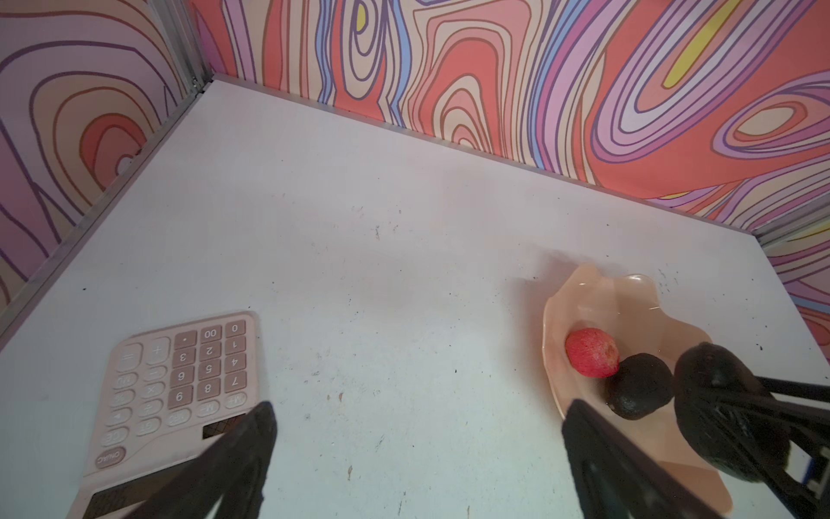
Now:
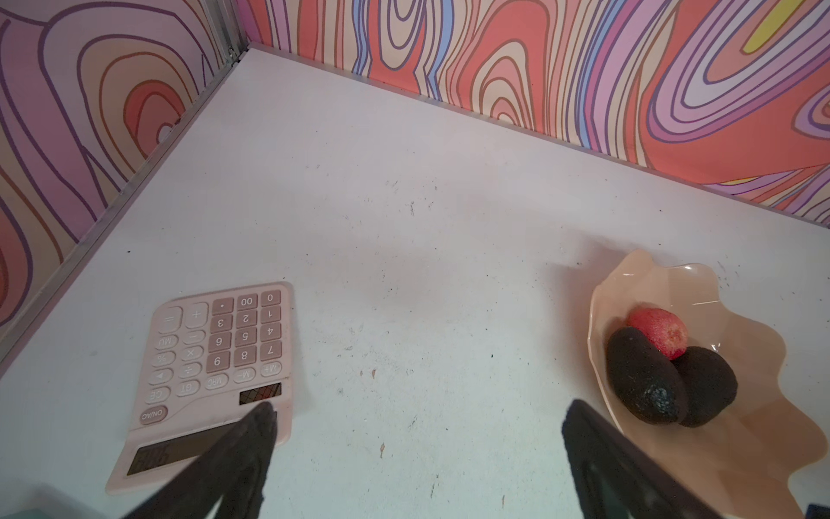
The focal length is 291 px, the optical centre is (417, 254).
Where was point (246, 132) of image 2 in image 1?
[210, 163]
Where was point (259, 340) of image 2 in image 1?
[223, 371]
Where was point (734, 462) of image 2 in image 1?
[675, 454]
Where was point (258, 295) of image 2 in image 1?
[222, 326]
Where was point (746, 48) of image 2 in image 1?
[666, 83]
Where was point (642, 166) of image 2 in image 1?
[591, 184]
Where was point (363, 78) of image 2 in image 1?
[329, 107]
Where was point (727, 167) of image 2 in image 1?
[663, 183]
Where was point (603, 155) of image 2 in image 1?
[556, 175]
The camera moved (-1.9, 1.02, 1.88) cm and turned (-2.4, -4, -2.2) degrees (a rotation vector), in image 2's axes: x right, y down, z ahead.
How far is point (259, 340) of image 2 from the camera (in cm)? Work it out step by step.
In image 1: (223, 371)
Lens distortion: small
With the camera's turn undone = (223, 371) rotated by (2.4, 4, 2.2) degrees = (250, 346)
Parallax in x = 250 − 259 = -9 px, too small to triangulate
Depth ≈ 27.3 cm
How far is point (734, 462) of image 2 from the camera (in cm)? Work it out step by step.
In image 1: (675, 454)
Lens distortion: small, but non-square pixels can throw off triangulation
Depth ≈ 29.7 cm
